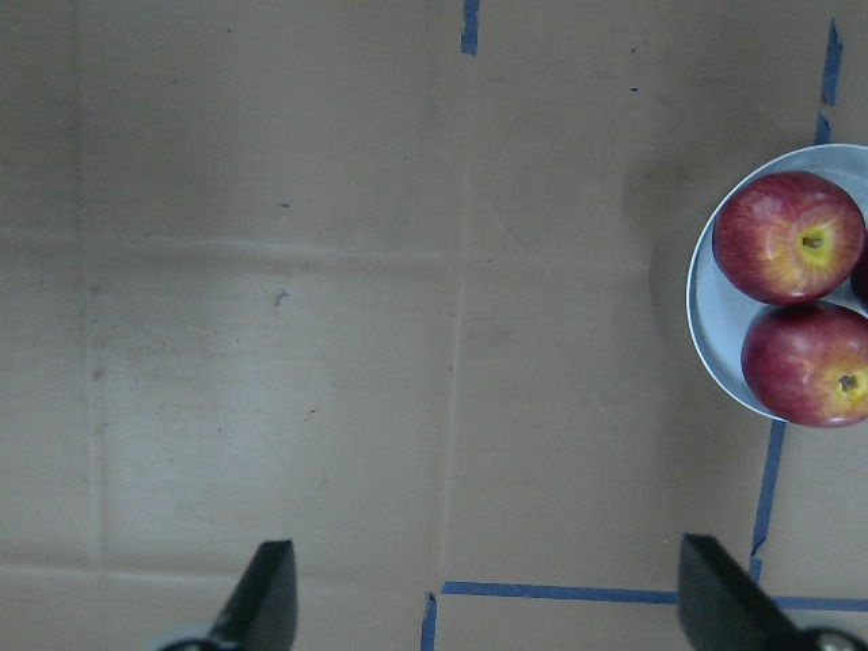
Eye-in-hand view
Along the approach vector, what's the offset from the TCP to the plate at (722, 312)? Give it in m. 0.264 m.
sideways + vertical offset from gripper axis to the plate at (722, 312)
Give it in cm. Right: 17.4 cm, up: 4.1 cm.
